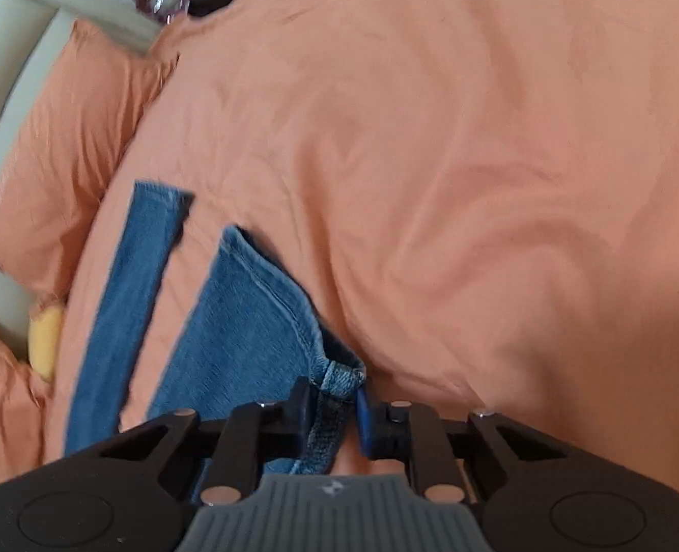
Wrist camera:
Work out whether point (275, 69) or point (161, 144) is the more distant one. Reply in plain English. Point (161, 144), by depth.
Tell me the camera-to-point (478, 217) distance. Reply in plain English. Somewhere near 154mm.
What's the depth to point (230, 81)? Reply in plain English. Somewhere near 400mm.
